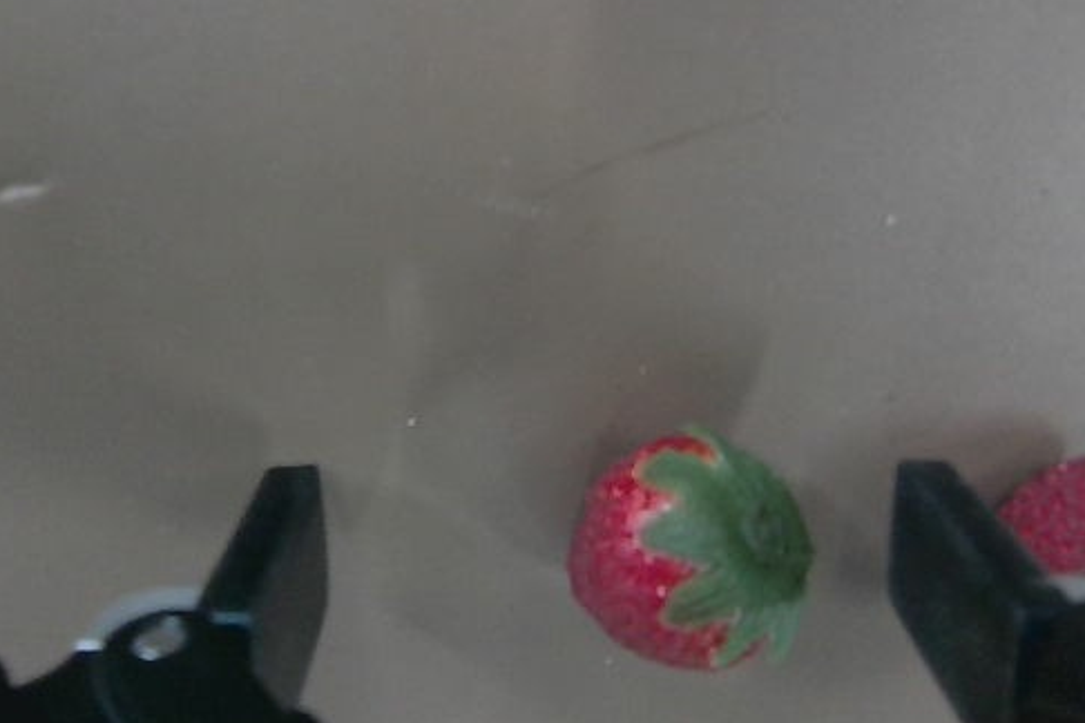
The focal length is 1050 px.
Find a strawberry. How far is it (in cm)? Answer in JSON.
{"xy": [688, 556], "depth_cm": 13.0}
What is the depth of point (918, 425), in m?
0.163
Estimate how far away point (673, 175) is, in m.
0.135
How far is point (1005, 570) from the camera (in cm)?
11.6
